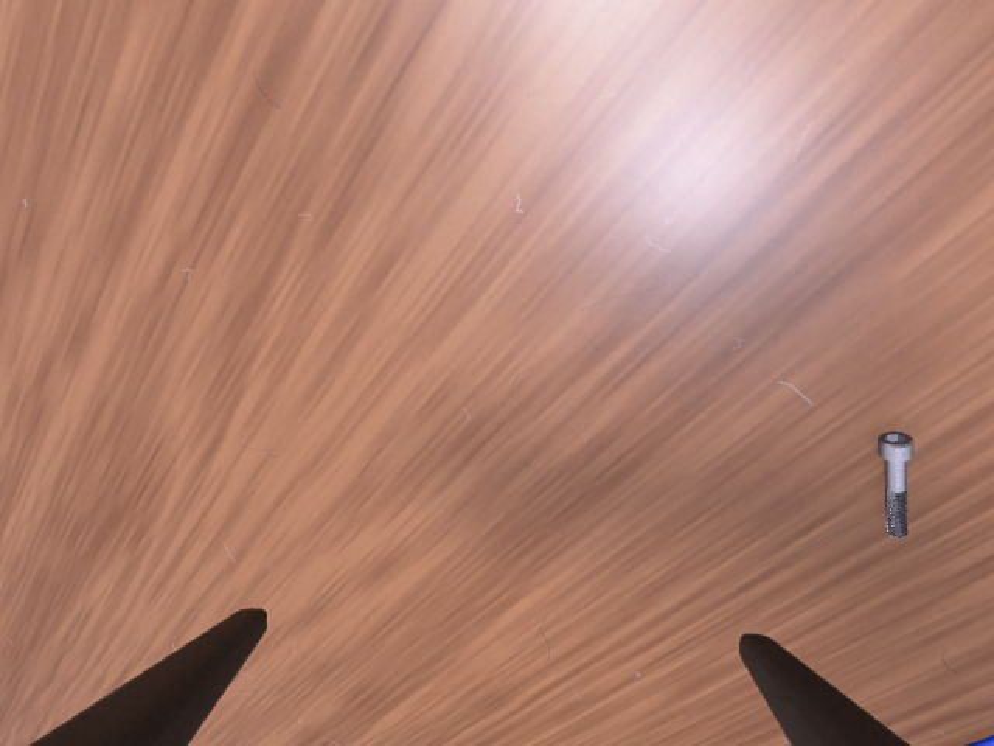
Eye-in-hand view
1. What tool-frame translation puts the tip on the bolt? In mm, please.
It needs 122 millimetres to the right, 10 millimetres up and 73 millimetres forward.
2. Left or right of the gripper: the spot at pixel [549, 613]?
Going by the photo, right.
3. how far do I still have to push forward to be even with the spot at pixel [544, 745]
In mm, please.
Roughly 158 millimetres ahead of the tips.
